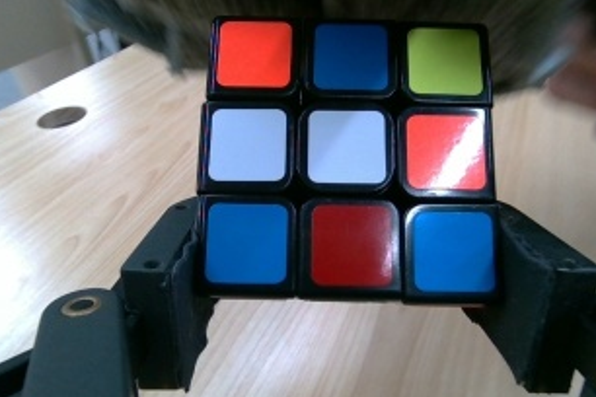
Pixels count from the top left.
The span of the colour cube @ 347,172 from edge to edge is 2.4 in.
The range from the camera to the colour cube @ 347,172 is 3.4 in.
